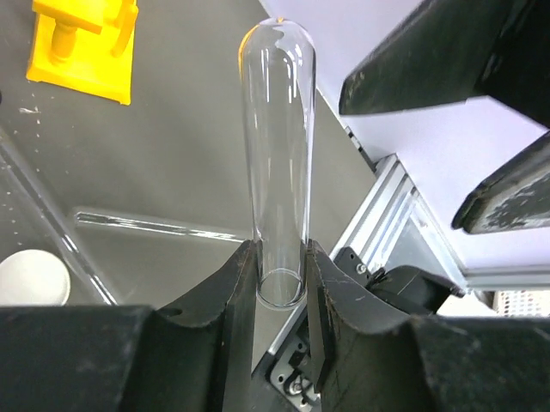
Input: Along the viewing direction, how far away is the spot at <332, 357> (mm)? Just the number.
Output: 70
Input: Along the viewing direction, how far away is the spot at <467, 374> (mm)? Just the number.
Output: 30
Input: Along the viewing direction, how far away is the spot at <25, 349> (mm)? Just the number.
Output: 32
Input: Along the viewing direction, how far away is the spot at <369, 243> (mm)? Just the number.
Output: 493
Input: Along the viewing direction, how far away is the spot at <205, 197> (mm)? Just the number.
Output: 349
